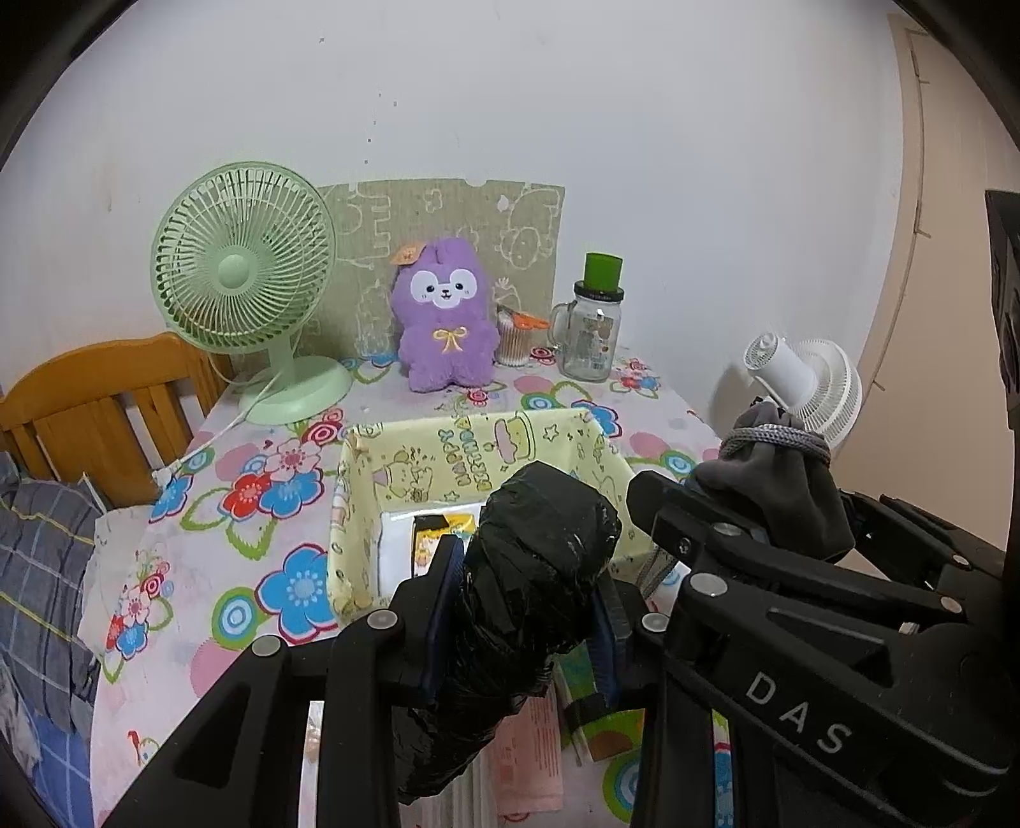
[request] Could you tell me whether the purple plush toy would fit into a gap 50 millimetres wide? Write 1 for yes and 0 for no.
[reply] 0
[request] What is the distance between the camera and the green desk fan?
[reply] Around 274 millimetres.
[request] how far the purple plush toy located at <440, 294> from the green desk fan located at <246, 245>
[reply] Around 265 millimetres.
